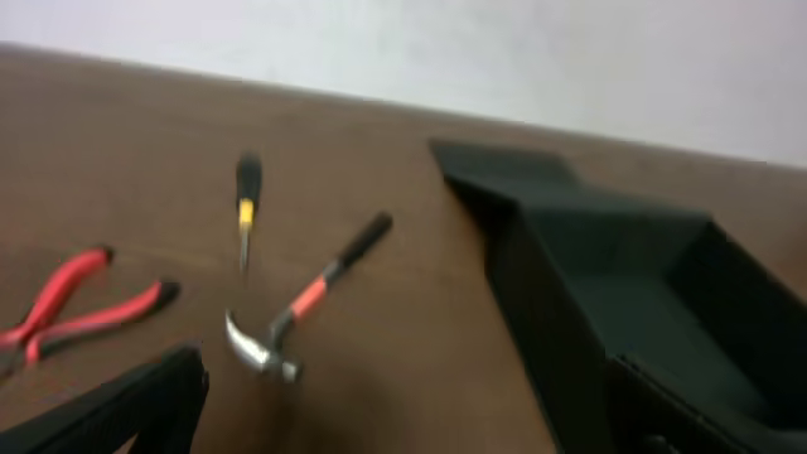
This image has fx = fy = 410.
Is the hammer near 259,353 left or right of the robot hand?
Left.
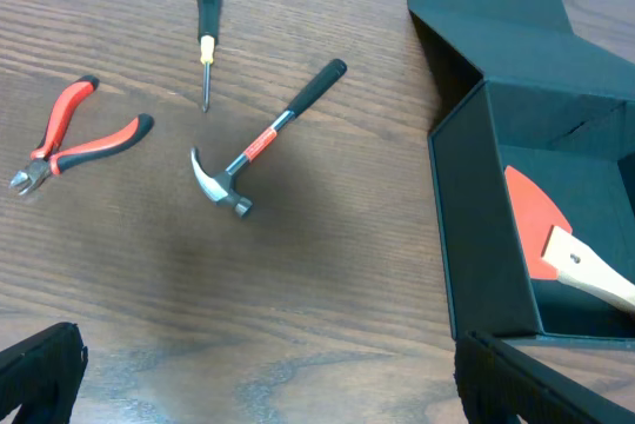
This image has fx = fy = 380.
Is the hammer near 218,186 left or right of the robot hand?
Left.
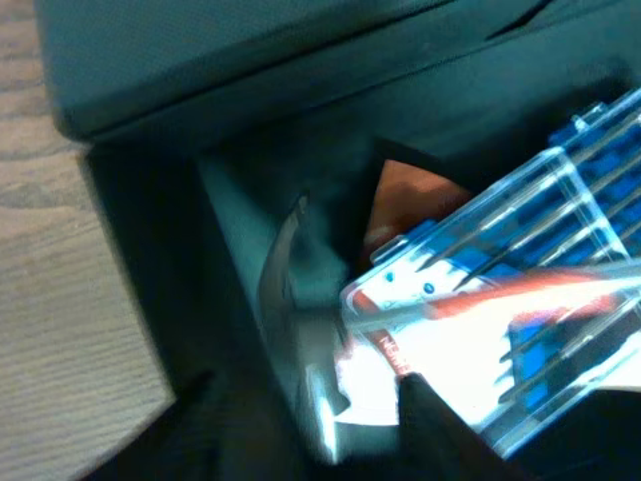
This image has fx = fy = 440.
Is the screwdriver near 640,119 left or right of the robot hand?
Right.
